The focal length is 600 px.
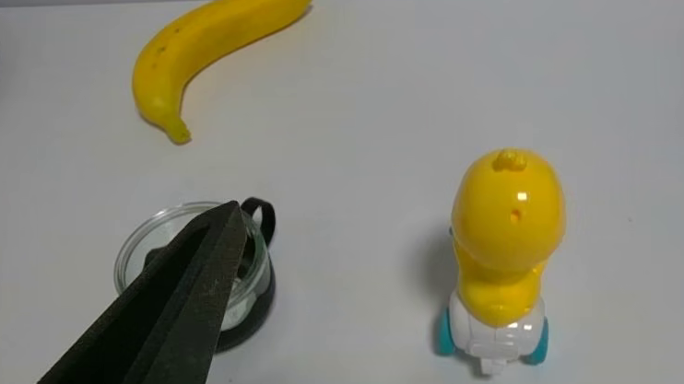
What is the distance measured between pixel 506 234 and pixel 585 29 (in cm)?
34.9

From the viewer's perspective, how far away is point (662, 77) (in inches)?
18.03

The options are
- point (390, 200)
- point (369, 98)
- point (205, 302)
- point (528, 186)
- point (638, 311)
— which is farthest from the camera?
point (369, 98)

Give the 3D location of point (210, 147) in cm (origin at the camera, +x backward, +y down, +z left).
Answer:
(-45.2, -3.1, 9.3)

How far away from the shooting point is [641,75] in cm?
46.3

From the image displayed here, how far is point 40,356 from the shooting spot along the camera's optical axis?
339 mm

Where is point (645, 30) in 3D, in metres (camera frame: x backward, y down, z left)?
(-0.501, -0.140, -0.261)

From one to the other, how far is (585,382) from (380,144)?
22.0 centimetres

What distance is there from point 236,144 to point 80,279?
0.140 meters

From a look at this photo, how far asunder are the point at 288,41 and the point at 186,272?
1.486 feet

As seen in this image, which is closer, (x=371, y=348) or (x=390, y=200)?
(x=371, y=348)

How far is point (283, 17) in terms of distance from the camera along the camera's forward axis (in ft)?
1.759

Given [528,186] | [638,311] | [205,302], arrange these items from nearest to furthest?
[205,302] → [528,186] → [638,311]

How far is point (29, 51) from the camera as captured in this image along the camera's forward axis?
565 mm

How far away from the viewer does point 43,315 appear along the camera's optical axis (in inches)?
14.16

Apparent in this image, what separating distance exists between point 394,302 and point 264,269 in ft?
0.255

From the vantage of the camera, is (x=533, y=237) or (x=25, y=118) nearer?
(x=533, y=237)

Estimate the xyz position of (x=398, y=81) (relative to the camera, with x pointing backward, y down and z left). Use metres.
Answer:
(-0.485, -0.087, -0.046)

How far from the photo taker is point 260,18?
1.716ft

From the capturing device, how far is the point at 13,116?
0.501 metres

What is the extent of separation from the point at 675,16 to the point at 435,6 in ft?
0.697

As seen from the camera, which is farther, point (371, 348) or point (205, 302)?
point (371, 348)

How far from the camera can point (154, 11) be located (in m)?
0.589
